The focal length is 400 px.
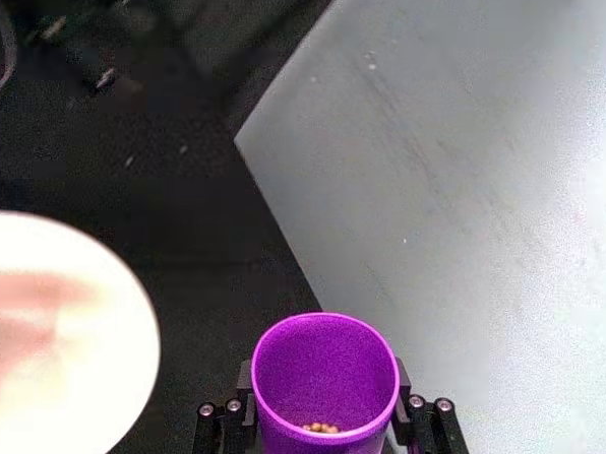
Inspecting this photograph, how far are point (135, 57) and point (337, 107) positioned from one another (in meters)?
0.420

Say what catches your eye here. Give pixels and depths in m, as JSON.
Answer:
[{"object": "bowl", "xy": [51, 339], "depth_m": 0.244}, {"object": "cup", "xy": [324, 374], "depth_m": 0.168}]

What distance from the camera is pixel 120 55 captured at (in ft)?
1.693

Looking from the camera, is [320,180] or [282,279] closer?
[282,279]

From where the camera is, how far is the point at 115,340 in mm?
234

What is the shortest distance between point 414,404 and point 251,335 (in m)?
0.269

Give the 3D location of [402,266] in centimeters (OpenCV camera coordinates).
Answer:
(18.2, 7.3, 74.2)

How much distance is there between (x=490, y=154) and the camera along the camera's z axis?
0.659m

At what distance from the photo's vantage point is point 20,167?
1.059 feet

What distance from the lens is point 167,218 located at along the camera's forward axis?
0.402m

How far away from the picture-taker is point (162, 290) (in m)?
0.351

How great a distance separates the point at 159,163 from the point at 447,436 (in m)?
0.399

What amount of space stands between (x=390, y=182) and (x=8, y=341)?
2.125 ft

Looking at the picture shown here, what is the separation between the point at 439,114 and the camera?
2.329ft

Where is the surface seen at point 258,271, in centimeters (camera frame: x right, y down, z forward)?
(-5.0, 5.0, 44.8)

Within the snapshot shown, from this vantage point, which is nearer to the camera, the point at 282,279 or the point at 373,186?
the point at 282,279

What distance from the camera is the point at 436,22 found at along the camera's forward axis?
2.356 feet
